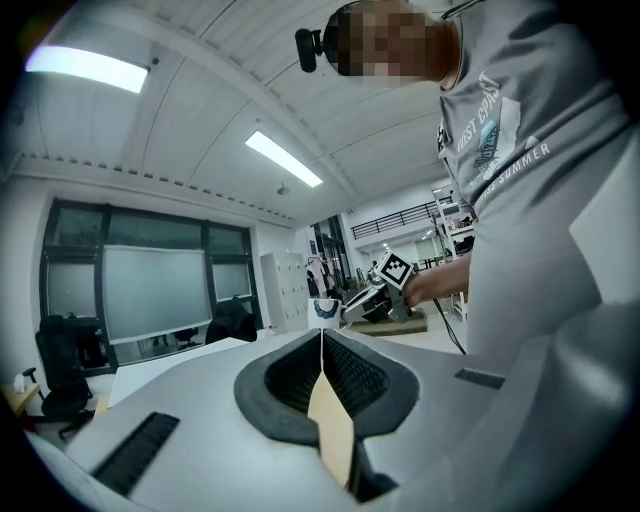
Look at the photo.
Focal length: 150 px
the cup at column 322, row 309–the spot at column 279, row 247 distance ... 11.3 ft.
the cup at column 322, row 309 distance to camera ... 1.0 ft.
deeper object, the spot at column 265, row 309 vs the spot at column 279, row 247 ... The spot at column 279, row 247.
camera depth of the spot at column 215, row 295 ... 7.6 ft.
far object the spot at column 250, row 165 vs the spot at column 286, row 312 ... The spot at column 286, row 312.
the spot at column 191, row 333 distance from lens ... 6.0 ft.
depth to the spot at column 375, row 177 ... 8.8 ft.
